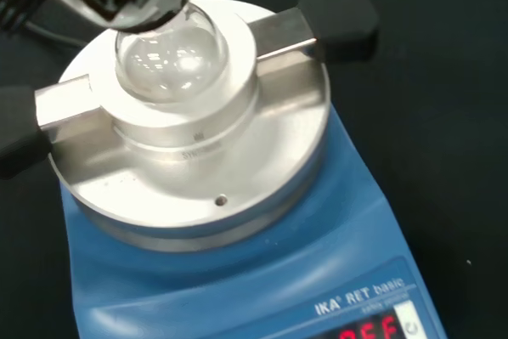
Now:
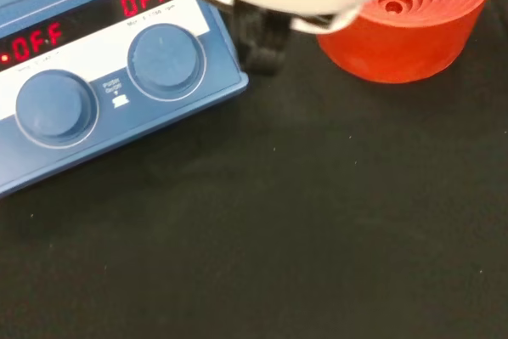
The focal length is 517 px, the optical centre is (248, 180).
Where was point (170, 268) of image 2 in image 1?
out of view
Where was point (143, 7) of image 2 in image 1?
out of view
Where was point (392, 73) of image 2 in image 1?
out of view
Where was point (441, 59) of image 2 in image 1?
out of view
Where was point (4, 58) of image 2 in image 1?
out of view
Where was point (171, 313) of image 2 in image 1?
out of view
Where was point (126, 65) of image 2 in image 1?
out of view
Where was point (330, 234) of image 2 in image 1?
out of view
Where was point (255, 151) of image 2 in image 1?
out of view
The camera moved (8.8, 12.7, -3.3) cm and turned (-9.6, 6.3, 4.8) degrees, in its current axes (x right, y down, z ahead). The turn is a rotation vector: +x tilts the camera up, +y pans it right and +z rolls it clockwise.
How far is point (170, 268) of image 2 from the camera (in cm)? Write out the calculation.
In image 1: out of view, so can't triangulate
Depth by eye ≈ 28.2 cm
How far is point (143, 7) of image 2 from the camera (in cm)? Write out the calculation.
In image 1: out of view, so can't triangulate
Depth by eye ≈ 28.4 cm
